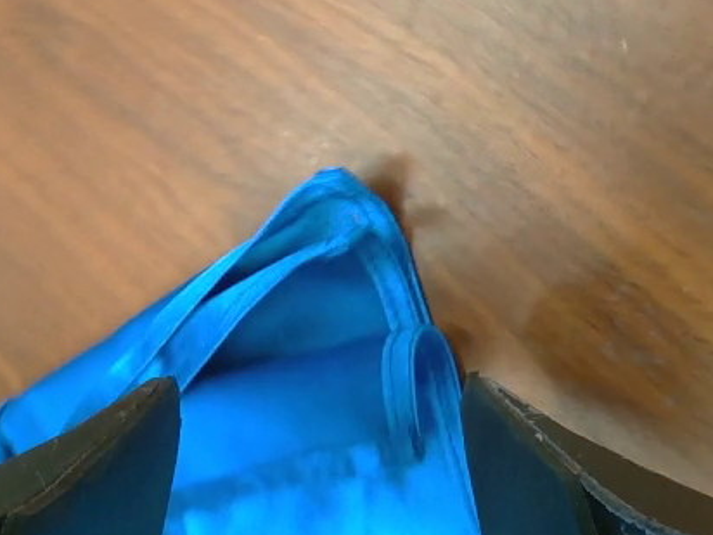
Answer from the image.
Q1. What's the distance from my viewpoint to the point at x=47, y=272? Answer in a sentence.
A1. As far as I can tell, the point at x=47, y=272 is 257 mm from the camera.

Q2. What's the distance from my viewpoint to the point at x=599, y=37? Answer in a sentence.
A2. As far as I can tell, the point at x=599, y=37 is 150 mm from the camera.

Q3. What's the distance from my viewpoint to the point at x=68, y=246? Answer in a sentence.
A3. As far as I can tell, the point at x=68, y=246 is 248 mm from the camera.

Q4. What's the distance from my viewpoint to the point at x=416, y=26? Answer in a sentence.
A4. As far as I can tell, the point at x=416, y=26 is 169 mm from the camera.

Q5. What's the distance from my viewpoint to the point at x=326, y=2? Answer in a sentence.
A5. As far as I can tell, the point at x=326, y=2 is 178 mm from the camera.

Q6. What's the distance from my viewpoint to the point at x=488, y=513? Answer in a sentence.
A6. As far as I can tell, the point at x=488, y=513 is 130 mm from the camera.

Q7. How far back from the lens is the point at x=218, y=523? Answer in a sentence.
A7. The camera depth at the point at x=218, y=523 is 235 mm.

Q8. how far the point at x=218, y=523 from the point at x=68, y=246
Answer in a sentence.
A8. As the crow flies, the point at x=218, y=523 to the point at x=68, y=246 is 115 mm.

